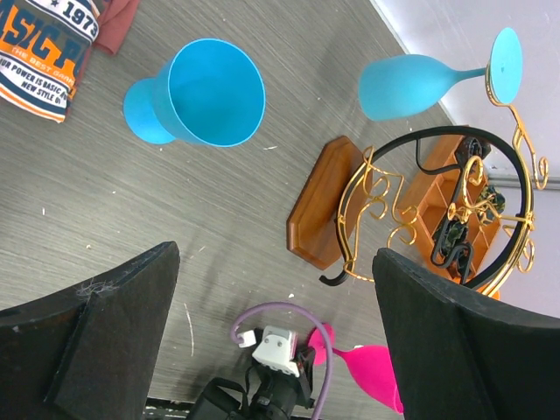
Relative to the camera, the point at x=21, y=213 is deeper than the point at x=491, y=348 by twenty-seven centimetres.
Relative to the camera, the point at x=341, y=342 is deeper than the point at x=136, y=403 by fifty-five centimetres.
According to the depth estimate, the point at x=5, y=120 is thirty-two centimetres from the camera.
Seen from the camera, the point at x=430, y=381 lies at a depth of nine centimetres.
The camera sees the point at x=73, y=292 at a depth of nine centimetres.
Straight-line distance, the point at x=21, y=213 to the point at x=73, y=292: thirty-two centimetres.
